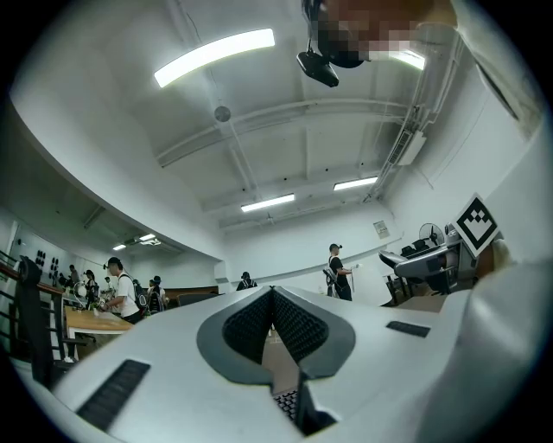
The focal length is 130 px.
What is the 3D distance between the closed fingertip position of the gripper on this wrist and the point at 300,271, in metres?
3.944

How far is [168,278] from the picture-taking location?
13.030ft

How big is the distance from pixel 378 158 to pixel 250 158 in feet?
11.735

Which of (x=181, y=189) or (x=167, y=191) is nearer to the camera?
(x=167, y=191)

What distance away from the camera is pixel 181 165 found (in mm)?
2262

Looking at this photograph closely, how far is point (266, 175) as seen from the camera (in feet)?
9.952

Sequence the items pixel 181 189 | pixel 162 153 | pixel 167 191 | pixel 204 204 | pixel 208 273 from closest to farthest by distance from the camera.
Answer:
pixel 162 153, pixel 167 191, pixel 181 189, pixel 204 204, pixel 208 273

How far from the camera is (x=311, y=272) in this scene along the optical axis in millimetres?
3653

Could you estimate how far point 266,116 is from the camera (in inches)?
74.00

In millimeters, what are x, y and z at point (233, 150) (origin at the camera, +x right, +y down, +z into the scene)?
(-785, -1324, 2238)

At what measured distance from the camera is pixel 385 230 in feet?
12.100

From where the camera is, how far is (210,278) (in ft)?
12.703

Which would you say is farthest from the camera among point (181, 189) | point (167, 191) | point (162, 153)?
point (181, 189)

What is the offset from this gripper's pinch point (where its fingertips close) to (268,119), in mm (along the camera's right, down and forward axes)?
(-128, -1813, 1827)

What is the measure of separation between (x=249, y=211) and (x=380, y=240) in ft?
14.424

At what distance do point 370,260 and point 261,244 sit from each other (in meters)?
3.491

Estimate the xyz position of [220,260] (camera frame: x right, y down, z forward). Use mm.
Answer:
(-1708, 1259, 3826)

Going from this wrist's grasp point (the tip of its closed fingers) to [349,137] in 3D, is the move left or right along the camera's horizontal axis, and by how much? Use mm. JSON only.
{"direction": "right", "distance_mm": 1656}

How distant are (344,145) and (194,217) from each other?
13.077 feet

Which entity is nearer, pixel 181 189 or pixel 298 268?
pixel 181 189

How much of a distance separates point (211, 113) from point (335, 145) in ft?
8.499

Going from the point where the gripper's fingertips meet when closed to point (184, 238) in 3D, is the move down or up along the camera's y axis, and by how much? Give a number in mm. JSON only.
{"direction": "down", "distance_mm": 319}

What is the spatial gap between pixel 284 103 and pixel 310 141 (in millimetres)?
956

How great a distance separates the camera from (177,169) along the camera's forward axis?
2.299 metres

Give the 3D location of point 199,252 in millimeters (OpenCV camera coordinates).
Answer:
(-1860, 770, 2885)

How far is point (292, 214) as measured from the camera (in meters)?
4.019

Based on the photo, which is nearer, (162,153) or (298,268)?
(162,153)
